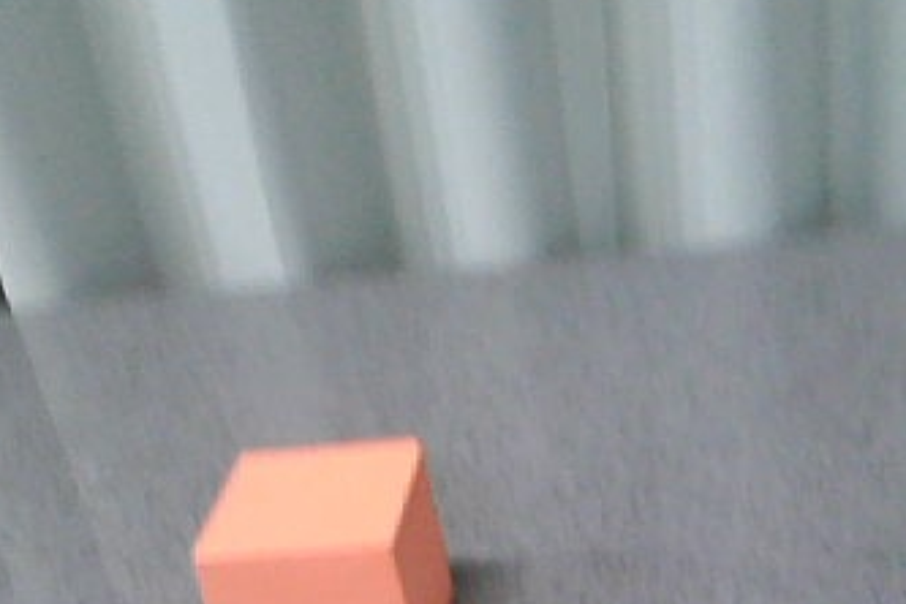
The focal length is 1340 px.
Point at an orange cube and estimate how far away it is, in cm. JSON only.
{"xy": [322, 542], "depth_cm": 38.6}
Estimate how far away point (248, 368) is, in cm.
64.1
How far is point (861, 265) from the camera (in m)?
0.652
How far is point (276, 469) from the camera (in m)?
0.427
